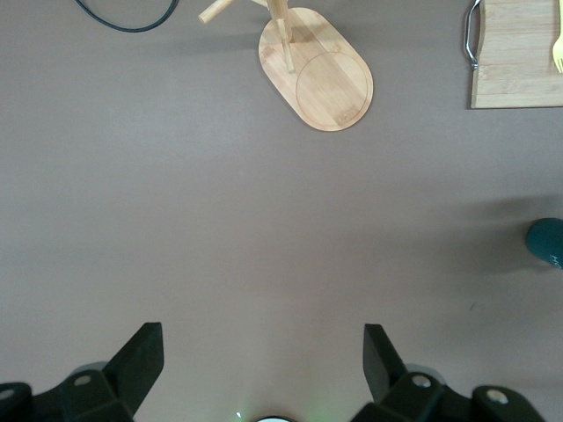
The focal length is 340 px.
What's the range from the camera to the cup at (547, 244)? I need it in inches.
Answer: 22
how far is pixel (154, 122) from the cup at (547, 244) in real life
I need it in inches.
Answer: 28
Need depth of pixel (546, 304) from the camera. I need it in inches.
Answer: 25
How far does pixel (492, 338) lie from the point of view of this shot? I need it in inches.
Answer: 25
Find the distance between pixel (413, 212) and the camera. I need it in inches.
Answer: 24
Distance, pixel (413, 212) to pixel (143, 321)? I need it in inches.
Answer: 22
